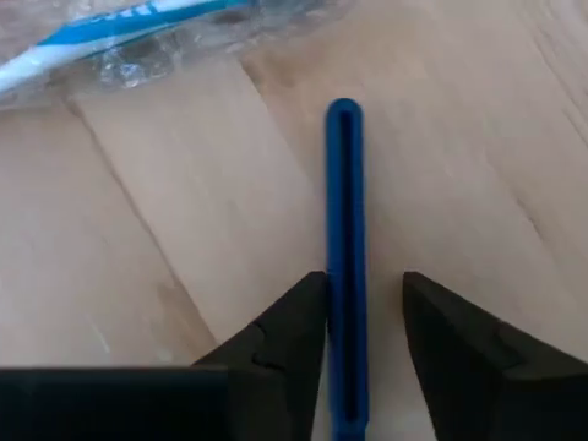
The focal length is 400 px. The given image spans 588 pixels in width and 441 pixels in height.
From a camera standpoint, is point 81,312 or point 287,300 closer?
point 287,300

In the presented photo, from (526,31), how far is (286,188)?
7.9cm

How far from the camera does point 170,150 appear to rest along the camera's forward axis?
0.111 meters

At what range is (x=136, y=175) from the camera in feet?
0.364

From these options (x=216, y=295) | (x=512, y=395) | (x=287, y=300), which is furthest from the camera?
(x=216, y=295)

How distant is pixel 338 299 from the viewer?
97 mm

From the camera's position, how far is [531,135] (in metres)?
0.102

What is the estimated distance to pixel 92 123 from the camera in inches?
4.44

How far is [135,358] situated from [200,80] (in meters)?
0.077

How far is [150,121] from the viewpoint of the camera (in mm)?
112

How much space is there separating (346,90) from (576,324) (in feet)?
0.290

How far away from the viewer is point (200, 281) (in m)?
0.108

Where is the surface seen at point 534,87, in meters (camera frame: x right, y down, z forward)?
(0.066, -0.037, 0.103)

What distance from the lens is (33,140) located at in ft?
0.374

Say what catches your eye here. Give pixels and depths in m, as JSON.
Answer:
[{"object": "slim blue handle", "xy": [344, 245], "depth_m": 0.098}]

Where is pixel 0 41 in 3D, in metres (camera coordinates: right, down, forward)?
(-0.080, -0.049, 0.116)

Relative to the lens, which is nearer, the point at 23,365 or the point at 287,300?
the point at 287,300
